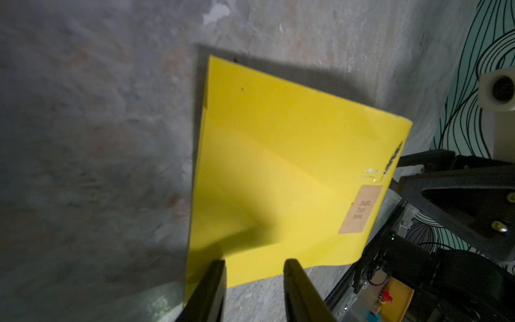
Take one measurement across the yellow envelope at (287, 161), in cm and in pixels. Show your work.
Physical span ≈ 11.5 cm
Edge pixels: (249, 281), (311, 89)
Span in pixels = √((311 − 249)² + (281 − 89)²) = 202 px
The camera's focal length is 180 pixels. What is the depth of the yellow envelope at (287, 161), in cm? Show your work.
Depth = focal length × physical span ÷ span in pixels = 180 × 11.5 ÷ 202 = 10.2 cm
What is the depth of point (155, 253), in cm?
7.6
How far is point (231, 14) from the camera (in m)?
0.068
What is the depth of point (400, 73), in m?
0.186
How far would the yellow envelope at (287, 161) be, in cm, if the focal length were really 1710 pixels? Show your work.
Depth = focal length × physical span ÷ span in pixels = 1710 × 11.5 ÷ 202 = 97.4 cm
